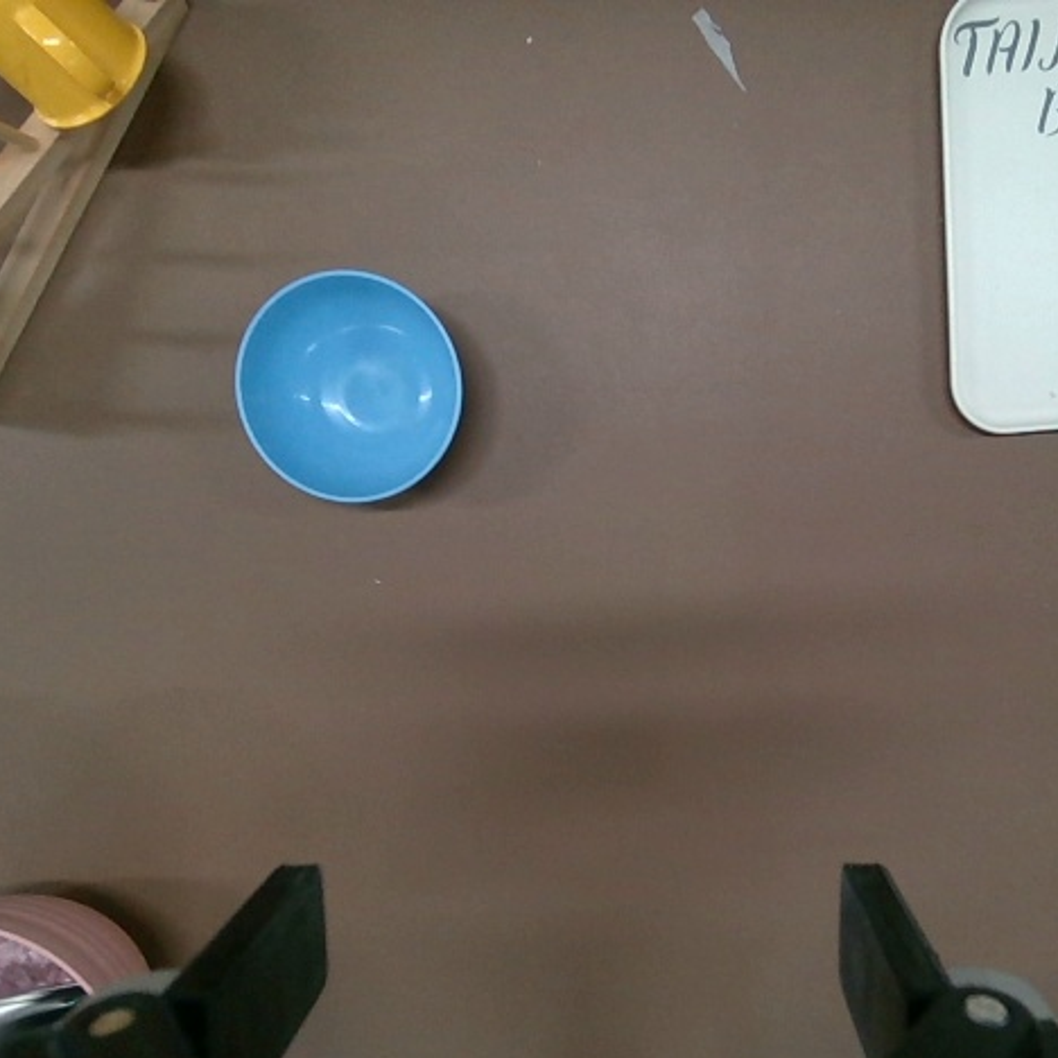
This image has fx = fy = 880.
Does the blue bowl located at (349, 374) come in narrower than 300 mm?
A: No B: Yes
B
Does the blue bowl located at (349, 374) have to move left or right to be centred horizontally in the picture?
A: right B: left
A
